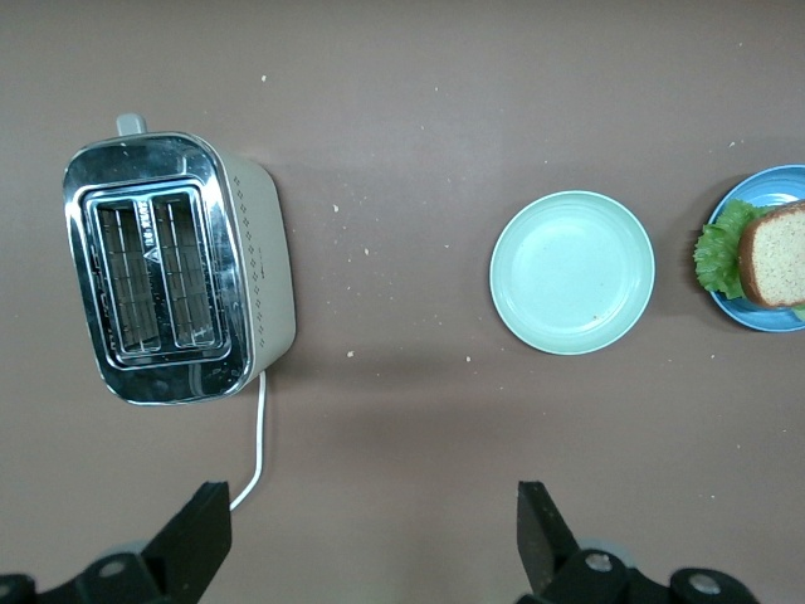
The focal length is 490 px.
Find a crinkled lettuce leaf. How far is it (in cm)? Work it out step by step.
Location: (717, 246)
Opposite edges: (712, 291), (741, 200)
Apparent size = sqrt((741 - 712)^2 + (291 - 200)^2) = 96 px
Physical size ≈ 11.1 cm
Distance from the camera = focal length * physical size / apparent size = 490 * 11.1 / 96 = 56.7 cm
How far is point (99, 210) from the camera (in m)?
0.438
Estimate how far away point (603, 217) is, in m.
0.586
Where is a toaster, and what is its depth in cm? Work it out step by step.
Location: (177, 232)
Opposite edges: (157, 133), (207, 399)
Apparent size = sqrt((207 - 157)^2 + (399 - 133)^2) = 271 px
Physical size ≈ 24.3 cm
Distance from the camera = focal length * physical size / apparent size = 490 * 24.3 / 271 = 43.9 cm
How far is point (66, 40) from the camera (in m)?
0.589
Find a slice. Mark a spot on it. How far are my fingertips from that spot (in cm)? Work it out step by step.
Where the fingertips would meet: pixel (375, 491), depth ≈ 16.4 cm
Slice: pixel (772, 239), depth ≈ 53.7 cm
Ahead = object depth - fingertip depth = 53.7 - 16.4 = 37.3 cm
Right of the fingertips ≈ 41.8 cm
Down from the fingertips ≈ -13.8 cm
Total distance = sqrt(ahead^2 + right^2 + down^2) = sqrt(37.3^2 + 41.8^2 + (-13.8)^2) = 57.7 cm
